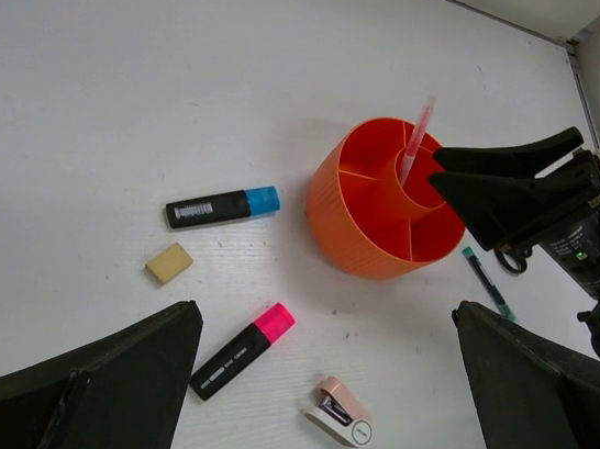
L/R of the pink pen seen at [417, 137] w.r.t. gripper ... right
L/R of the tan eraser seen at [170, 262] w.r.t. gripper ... left
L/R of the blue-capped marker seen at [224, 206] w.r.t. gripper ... left
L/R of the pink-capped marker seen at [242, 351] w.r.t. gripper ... left
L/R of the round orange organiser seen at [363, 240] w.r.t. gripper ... right
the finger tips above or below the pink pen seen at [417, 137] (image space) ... below
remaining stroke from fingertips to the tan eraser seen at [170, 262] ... 0.148 meters
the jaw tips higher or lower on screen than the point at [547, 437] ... higher
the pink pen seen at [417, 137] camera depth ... 0.363 meters
